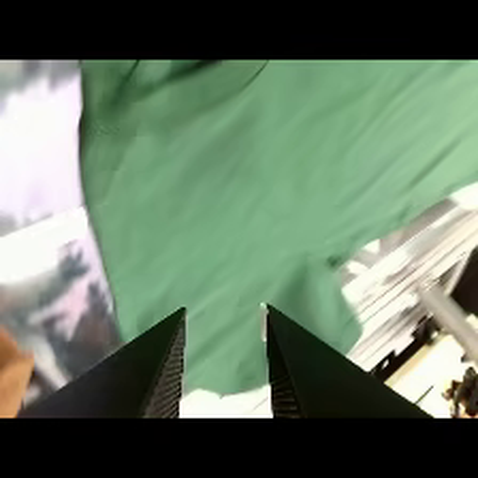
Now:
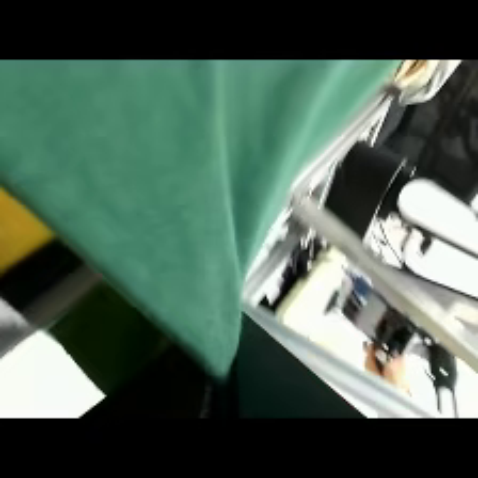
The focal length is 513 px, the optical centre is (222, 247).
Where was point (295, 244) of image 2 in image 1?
[420, 316]
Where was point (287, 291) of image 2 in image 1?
[410, 353]
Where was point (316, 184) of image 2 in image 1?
[447, 268]
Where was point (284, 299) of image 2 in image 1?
[406, 361]
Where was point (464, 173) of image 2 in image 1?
out of view
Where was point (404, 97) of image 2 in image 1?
out of view
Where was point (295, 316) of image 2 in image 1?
[416, 377]
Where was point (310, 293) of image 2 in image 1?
[435, 357]
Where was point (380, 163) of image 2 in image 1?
out of view
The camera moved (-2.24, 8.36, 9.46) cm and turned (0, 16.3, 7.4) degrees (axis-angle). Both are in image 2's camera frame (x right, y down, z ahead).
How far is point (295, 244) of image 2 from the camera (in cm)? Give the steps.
In image 1: (420, 316)
Lens distortion: small
With the camera's turn undone = (420, 316) rotated by (0, -16.3, -7.4) degrees = (272, 296)
Disparity in y = 296 - 244 = 52 px
Pixels from centre = 296 - 247 = 49 px
Depth = (focal length × move down - pixels from centre × move ahead) / disparity = (513 × 8.36 - 49 × 9.46) / 52 = (4288.68 - 463.54) / 52 = 3825.14 / 52 = 73.6 cm
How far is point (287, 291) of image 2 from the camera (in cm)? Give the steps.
In image 1: (410, 353)
Lens distortion: small
With the camera's turn undone = (410, 353) rotated by (0, -16.3, -7.4) degrees = (268, 332)
Disparity in y = 332 - 291 = 41 px
Pixels from centre = 332 - 247 = 85 px
Depth = (focal length × move down - pixels from centre × move ahead) / disparity = (513 × 8.36 - 85 × 9.46) / 41 = (4288.68 - 804.1) / 41 = 3484.58 / 41 = 85.0 cm
